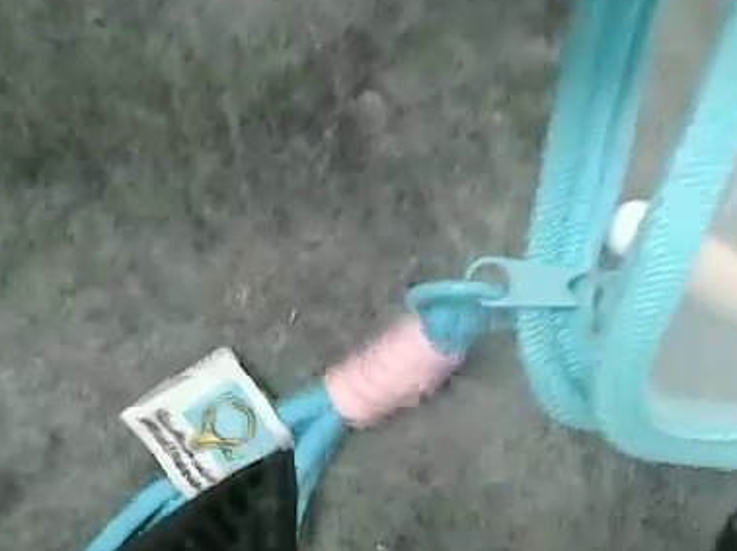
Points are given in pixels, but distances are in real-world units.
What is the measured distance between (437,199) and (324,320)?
4.0 cm

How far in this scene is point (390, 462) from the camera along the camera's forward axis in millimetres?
213

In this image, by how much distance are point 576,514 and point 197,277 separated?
113 mm

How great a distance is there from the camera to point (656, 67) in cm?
22.2

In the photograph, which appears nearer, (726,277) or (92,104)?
(92,104)

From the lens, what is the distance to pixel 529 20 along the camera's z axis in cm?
21.7

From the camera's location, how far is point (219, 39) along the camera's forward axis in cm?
20.4

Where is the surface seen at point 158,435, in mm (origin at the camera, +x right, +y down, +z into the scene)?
(-49, 37, 202)

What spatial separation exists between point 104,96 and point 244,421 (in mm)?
80

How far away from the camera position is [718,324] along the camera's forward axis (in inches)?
8.95

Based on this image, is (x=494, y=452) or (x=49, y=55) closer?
(x=49, y=55)

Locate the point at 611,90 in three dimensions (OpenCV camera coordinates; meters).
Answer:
(0.046, -0.035, 0.169)

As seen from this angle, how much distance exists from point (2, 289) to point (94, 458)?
43mm

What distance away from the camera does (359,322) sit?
0.692ft

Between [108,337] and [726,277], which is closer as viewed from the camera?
[108,337]

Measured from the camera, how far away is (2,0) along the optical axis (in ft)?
0.640

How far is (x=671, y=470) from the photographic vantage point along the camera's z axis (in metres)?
0.228

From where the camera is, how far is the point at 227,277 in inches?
8.07

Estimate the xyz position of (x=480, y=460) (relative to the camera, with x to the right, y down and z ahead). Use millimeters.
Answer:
(28, 46, 217)

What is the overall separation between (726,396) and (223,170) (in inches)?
5.53

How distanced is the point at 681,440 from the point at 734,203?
0.208ft
